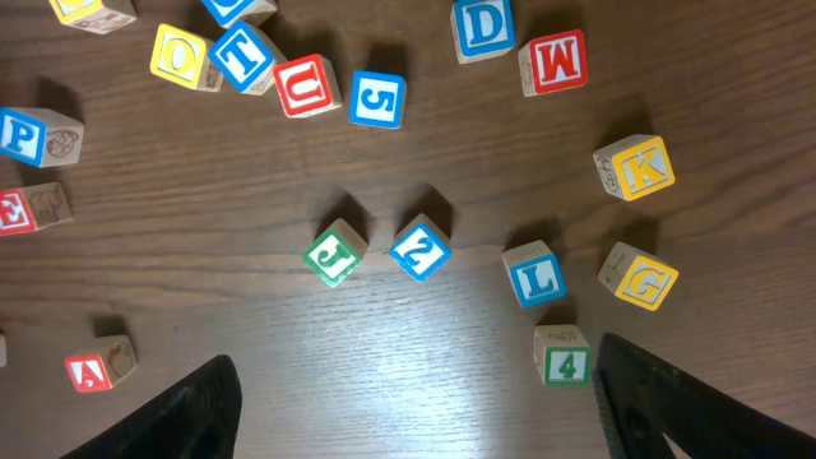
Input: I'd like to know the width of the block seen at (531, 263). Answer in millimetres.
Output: Around 31 millimetres, I'd say.
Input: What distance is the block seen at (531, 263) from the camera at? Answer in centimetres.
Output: About 26.1 centimetres from the camera.
